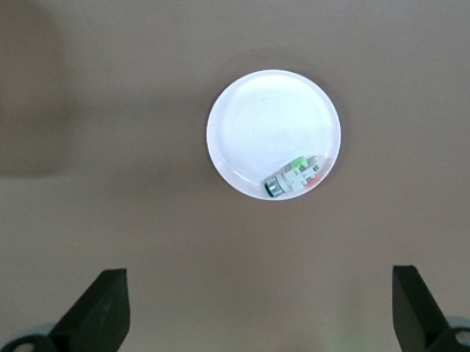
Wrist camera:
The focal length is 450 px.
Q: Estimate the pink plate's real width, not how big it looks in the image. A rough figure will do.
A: ~19 centimeters
